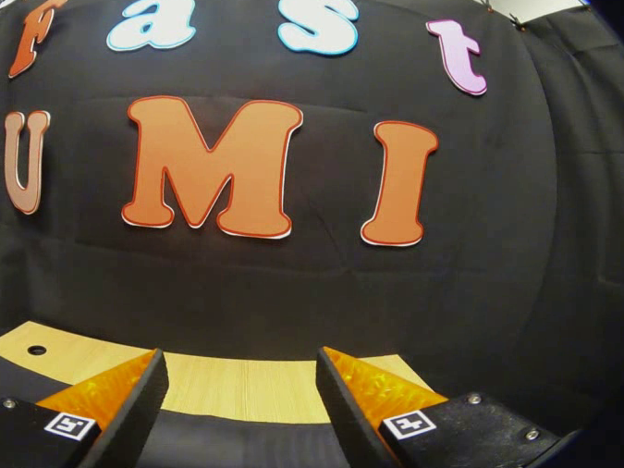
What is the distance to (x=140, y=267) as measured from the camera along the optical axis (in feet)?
1.821

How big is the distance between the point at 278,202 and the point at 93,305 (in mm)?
535

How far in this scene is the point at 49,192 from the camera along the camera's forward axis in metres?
0.486

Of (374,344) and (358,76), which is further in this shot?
(374,344)

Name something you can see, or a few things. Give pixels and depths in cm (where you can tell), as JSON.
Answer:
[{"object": "jeans", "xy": [236, 456]}, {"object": "tabletop", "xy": [236, 387], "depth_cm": 55.6}]

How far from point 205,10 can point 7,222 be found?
0.807m

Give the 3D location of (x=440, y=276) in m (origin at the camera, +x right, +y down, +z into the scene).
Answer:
(0.332, 0.119, 0.696)

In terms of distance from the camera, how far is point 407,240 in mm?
647

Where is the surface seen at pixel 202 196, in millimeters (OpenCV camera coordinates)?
(-210, -83, 539)

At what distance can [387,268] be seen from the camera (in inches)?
25.86

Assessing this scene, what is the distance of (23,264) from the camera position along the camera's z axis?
0.501m

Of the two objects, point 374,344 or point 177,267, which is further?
point 374,344

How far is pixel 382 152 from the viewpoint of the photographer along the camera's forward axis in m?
0.591

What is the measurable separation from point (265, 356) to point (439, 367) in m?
0.554

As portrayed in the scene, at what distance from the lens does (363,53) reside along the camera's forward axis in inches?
21.07

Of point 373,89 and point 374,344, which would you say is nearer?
point 373,89

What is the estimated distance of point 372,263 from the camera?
64.5 cm

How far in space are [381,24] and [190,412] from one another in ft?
3.384
